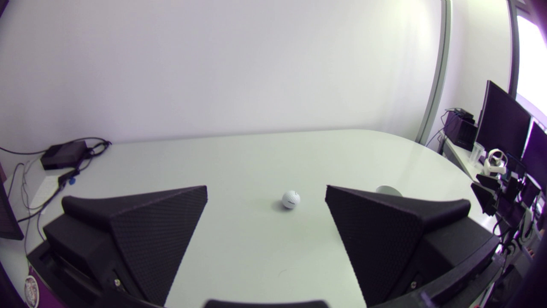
Prompt: If you measured straight from point (251, 135) to the ball at (291, 199) with a ruler, what would you get (inches)? Answer in JSON.
Response: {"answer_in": 15.5}

Prompt: How far back from the lens is point (108, 161) (inches)? Answer in JSON.
Response: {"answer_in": 20.6}

Prompt: what depth is the ball at (291, 199) at
(in inches) Answer in JSON.
Response: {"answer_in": 16.9}

Prompt: How far into the scene is point (281, 62), counting from the camera (inches)? Answer in JSON.
Response: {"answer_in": 26.6}

Prompt: which is nearer, point (203, 140) or point (292, 268)
Answer in JSON.
Response: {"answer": "point (292, 268)"}

